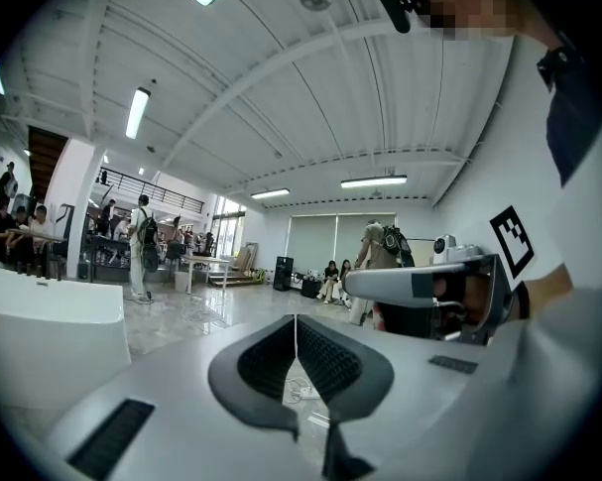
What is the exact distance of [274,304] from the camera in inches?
123.13

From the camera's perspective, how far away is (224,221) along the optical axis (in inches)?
237.10

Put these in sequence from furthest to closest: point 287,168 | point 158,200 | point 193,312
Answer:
1. point 158,200
2. point 287,168
3. point 193,312

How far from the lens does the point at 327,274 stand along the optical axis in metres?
4.047

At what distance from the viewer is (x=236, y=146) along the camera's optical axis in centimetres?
238.3

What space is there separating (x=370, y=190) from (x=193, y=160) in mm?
4353

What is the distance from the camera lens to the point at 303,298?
4046 millimetres

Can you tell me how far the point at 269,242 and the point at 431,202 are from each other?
17.617 feet

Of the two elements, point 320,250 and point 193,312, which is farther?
point 320,250

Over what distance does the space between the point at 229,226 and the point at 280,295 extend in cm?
378.4

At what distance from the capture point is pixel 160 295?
6.773 feet

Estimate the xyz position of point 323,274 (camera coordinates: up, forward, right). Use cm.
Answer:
(-104.2, 452.9, 70.6)

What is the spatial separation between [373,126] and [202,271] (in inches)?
205.79

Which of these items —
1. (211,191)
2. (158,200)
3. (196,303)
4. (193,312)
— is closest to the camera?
(193,312)

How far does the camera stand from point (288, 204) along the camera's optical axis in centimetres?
535.6

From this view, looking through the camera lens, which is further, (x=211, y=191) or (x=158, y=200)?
(x=158, y=200)

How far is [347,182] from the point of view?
2715mm

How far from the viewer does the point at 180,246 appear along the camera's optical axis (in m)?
2.946

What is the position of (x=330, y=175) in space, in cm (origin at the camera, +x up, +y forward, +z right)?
(146.3, 316.4, 66.8)

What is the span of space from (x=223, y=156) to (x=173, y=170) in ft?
4.974

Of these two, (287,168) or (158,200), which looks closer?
(287,168)

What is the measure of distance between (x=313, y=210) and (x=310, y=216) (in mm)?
242

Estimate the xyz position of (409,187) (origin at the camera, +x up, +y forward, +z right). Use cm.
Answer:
(127.6, 309.6, 262.3)
